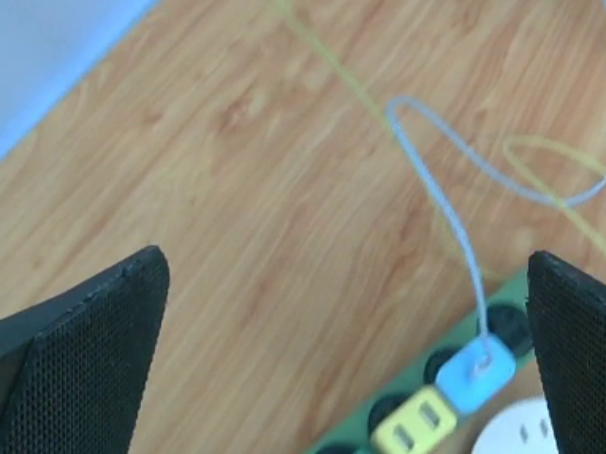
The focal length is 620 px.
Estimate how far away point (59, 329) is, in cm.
9.7
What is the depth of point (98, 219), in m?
0.48
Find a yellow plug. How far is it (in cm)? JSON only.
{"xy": [424, 421], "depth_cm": 32.1}
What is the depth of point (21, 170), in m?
0.51
